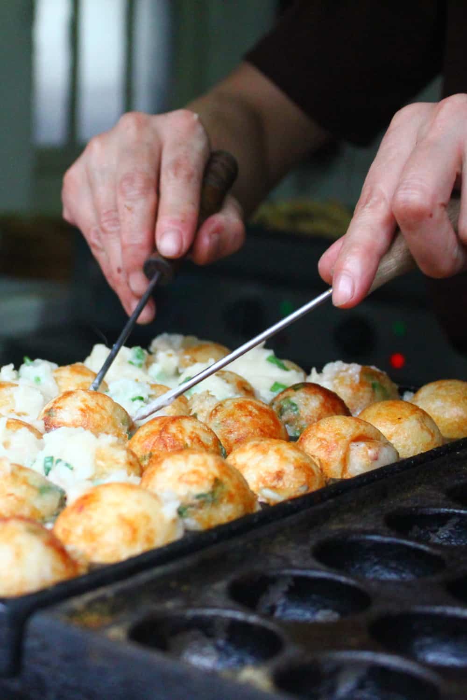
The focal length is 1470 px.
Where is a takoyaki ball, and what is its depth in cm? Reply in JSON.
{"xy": [116, 523], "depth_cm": 42.2}
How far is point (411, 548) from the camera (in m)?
0.439
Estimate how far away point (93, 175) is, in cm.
68.8
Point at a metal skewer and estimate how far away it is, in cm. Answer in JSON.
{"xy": [230, 358], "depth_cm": 52.6}
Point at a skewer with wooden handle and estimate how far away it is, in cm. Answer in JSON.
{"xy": [167, 268], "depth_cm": 62.5}
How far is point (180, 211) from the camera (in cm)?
63.1
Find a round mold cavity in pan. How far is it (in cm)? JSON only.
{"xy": [209, 638], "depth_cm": 39.9}
